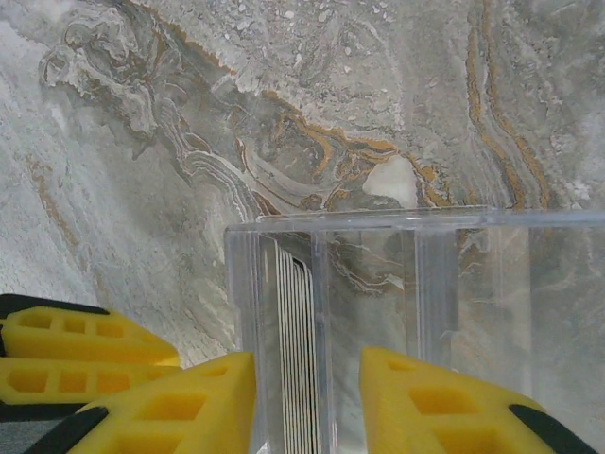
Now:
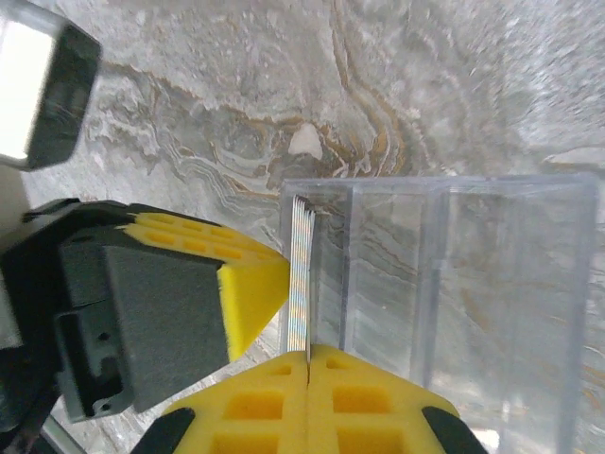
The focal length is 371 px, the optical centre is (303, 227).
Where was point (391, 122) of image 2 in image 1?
[539, 192]
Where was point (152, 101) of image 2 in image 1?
[153, 55]
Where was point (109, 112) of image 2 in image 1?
[81, 51]
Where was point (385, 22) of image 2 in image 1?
[565, 39]
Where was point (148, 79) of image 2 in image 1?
[150, 21]
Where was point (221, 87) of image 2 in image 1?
[268, 64]
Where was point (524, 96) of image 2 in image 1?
out of view
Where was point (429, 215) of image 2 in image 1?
[569, 337]
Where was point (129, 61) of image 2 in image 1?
out of view
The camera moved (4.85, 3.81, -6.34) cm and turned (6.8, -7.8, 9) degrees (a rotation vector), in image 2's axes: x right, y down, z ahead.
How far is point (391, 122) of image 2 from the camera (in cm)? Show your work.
Same point in image 1: (539, 192)
Lens distortion: small
With the camera's turn undone = (539, 192) rotated by (-6.8, 7.8, -9) degrees = (608, 191)
Disparity in x = 608 − 391 = 217 px
Pixels from centre = 608 − 303 = 305 px
Depth = (focal length × move right − pixels from centre × move ahead) ÷ disparity = (371 × 4.85 − 305 × (-6.34)) ÷ 217 = (1799.35 − (-1933.7)) ÷ 217 = 3733.05 ÷ 217 = 17.2 cm
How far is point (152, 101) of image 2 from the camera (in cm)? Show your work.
Same point in image 1: (153, 55)
Lens distortion: small
With the camera's turn undone = (153, 55) rotated by (-6.8, 7.8, -9) degrees = (195, 131)
Disparity in x = 195 − 152 = 43 px
Pixels from centre = 195 − 303 = -108 px
Depth = (focal length × move right − pixels from centre × move ahead) ÷ disparity = (371 × 4.85 − (-108) × (-6.34)) ÷ 43 = (1799.35 − 684.72) ÷ 43 = 1114.63 ÷ 43 = 25.9 cm
